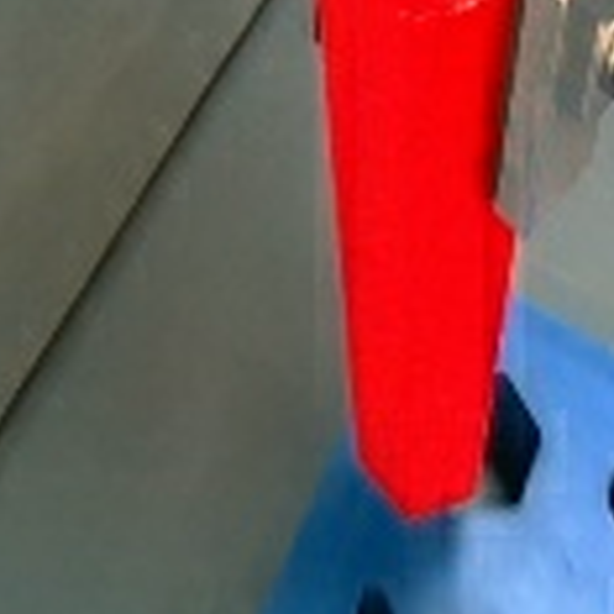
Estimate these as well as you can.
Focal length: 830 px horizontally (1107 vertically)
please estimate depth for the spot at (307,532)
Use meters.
The spot at (307,532) sits about 0.272 meters away.
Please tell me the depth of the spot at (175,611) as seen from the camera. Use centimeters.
Around 31.4 centimeters.
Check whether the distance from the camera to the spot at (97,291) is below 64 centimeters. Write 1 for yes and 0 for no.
1
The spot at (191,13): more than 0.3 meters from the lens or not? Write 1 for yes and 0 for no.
1
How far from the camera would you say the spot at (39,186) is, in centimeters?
About 34.9 centimeters.
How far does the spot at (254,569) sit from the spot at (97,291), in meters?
Around 0.120 meters.
